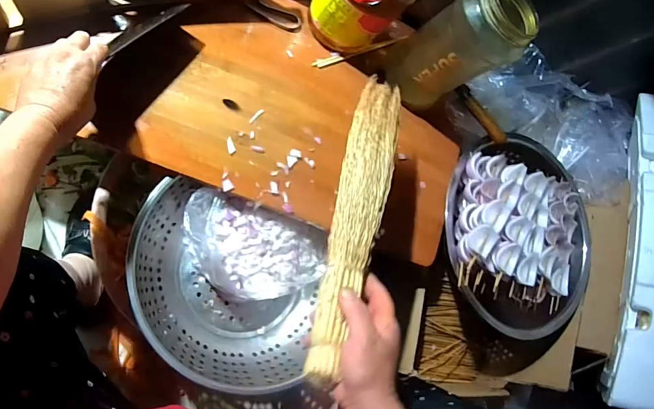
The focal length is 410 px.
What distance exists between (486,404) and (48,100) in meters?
0.99

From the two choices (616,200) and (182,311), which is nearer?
(182,311)

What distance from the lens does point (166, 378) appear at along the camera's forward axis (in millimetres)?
695

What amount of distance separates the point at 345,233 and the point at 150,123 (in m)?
0.29

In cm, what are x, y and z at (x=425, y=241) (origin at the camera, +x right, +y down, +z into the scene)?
(15.7, 5.7, 63.9)

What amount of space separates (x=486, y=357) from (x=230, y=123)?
729 millimetres

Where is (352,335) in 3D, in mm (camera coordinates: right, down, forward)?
(24, 119, 363)

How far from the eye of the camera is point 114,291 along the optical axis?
538 mm

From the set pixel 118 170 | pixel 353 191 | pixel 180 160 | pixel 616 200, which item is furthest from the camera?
pixel 616 200

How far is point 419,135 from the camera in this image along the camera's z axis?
64.9 centimetres

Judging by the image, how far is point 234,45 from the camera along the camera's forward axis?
0.55 m

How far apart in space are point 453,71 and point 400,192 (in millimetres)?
204

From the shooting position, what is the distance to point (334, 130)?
1.943 ft

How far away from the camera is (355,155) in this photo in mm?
462

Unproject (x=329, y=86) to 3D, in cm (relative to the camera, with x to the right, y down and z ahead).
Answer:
(0.5, -17.6, 59.7)

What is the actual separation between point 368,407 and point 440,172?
415 millimetres

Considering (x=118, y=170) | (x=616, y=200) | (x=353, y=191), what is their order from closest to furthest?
(x=353, y=191)
(x=118, y=170)
(x=616, y=200)

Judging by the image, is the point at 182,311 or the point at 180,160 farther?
the point at 182,311

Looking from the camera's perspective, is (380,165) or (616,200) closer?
(380,165)

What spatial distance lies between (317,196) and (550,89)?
0.54 metres

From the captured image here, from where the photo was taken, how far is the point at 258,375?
543 mm

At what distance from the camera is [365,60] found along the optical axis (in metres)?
0.63

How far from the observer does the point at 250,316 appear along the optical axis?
24.66 inches
